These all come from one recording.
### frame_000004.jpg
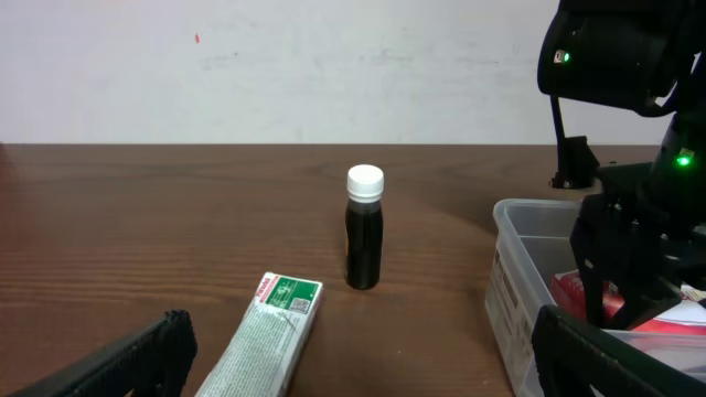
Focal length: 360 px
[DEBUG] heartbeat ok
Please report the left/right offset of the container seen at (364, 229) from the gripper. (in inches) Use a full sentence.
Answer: The left/right displacement of the container seen at (364, 229) relative to the tool tip is 0.3 inches to the right.
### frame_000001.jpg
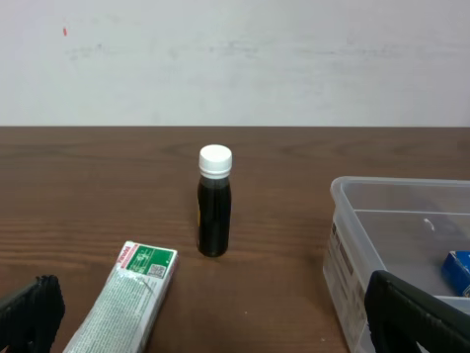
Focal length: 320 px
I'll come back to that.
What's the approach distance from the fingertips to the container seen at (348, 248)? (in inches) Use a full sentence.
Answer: In the pointing direction, the distance still to close between the jaws and the container seen at (348, 248) is 4.7 inches.
